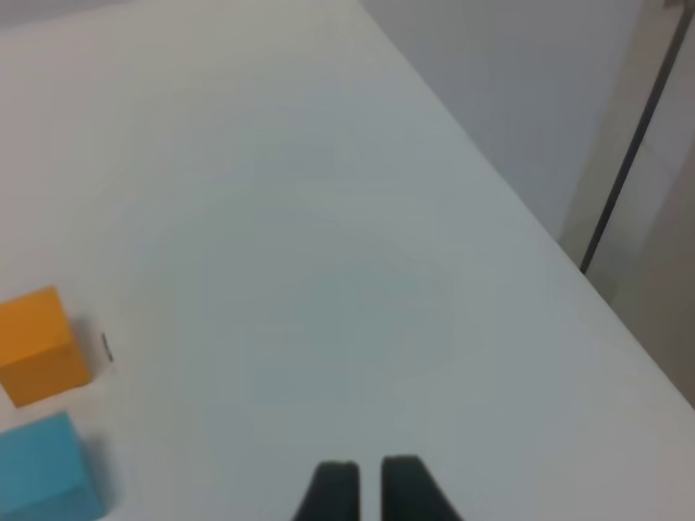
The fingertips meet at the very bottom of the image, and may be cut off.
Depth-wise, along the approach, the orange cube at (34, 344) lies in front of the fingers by 250 millimeters.
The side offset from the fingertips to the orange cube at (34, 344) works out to 153 millimeters to the left.
